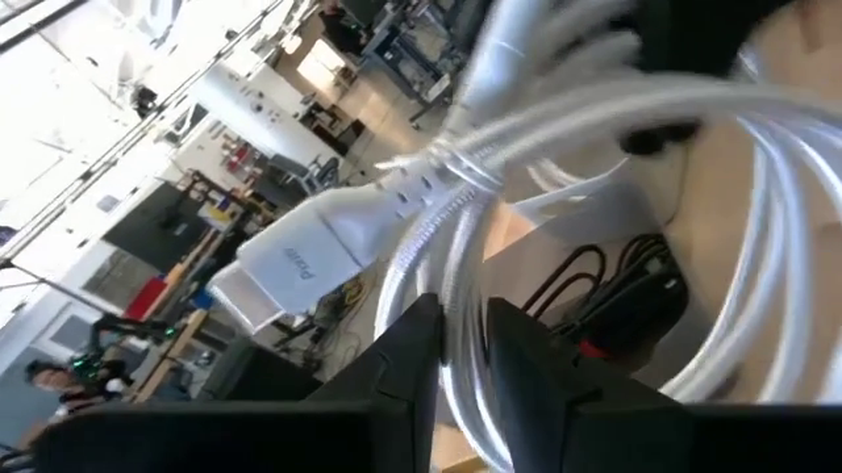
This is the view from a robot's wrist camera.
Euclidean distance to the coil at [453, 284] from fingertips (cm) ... 1.0
